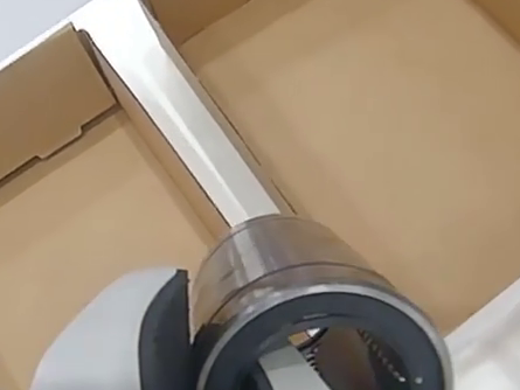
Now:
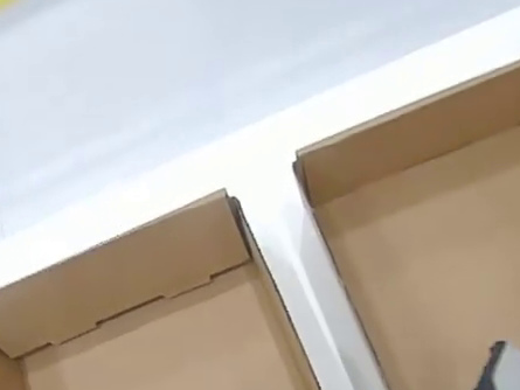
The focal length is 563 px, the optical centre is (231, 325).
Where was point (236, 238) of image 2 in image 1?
[95, 76]
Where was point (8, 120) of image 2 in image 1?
out of view
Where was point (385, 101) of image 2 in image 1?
out of view
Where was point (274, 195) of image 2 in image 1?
[134, 50]
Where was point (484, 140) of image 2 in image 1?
out of view
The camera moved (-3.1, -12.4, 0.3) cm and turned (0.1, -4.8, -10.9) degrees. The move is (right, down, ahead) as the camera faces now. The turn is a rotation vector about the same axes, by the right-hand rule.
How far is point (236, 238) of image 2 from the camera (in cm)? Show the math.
Same point in image 1: (95, 76)
Lens distortion: small
Without the rotation = (95, 76) rotated by (-0.1, 4.8, 10.9) degrees = (192, 64)
Parallax in y = 64 - 238 = -174 px
Pixels from centre = 64 - 325 = -261 px
Depth = (focal length * move down - pixels from centre * move ahead) / parallax = (563 * (-12.4) - (-261) * 0.3) / (-174) = (-6981.2 - (-78.3)) / (-174) = -6902.9 / (-174) = 39.7 cm
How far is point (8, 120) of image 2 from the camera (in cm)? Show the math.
Same point in image 1: out of view, so can't triangulate
Depth by eye ~ 166.5 cm
